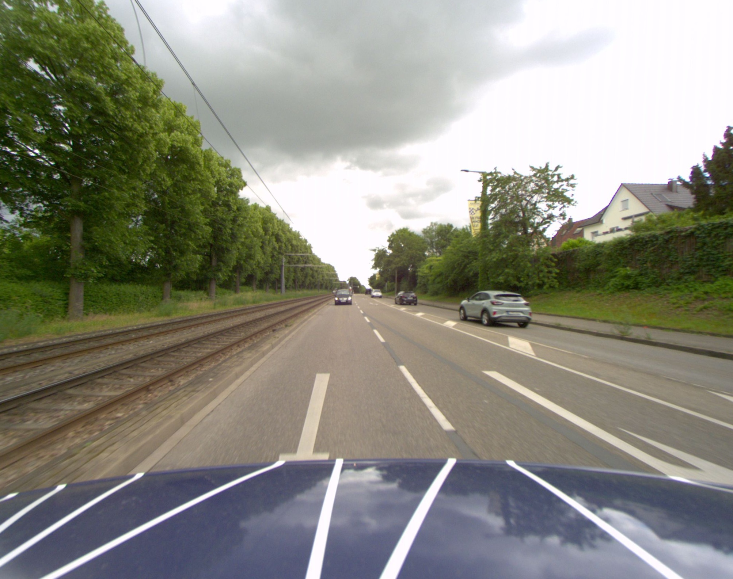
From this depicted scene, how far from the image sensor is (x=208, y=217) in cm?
2813

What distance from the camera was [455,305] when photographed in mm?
31081

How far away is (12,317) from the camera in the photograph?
9.88m

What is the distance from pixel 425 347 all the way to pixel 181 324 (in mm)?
12768

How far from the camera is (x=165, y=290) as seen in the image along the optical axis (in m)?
22.1

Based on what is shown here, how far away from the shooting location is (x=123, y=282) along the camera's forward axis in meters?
20.8

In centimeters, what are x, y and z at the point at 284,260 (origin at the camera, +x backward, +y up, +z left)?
(-5459, 485, 1394)

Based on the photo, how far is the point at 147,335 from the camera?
41.2 feet

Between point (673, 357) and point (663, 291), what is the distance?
380 inches

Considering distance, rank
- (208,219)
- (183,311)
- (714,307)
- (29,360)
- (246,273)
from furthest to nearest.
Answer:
(246,273) > (208,219) > (183,311) > (714,307) > (29,360)

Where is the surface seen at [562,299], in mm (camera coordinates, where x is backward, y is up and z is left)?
(-22116, -627, -12266)

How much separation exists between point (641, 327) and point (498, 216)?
12.8 m

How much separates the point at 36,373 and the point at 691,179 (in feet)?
107

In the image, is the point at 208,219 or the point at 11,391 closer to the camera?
the point at 11,391

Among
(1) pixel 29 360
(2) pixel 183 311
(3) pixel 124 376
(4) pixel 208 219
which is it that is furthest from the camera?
(4) pixel 208 219

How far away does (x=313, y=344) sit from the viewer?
10.0 meters

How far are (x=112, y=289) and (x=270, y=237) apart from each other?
30069 millimetres

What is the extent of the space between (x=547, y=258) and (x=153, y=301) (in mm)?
25811

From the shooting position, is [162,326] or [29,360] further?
[162,326]

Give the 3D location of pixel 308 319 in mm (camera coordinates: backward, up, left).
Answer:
(-17429, -1576, 3145)

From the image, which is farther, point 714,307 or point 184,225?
point 184,225

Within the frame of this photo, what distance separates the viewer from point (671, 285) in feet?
55.2

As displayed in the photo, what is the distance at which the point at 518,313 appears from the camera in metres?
12.7
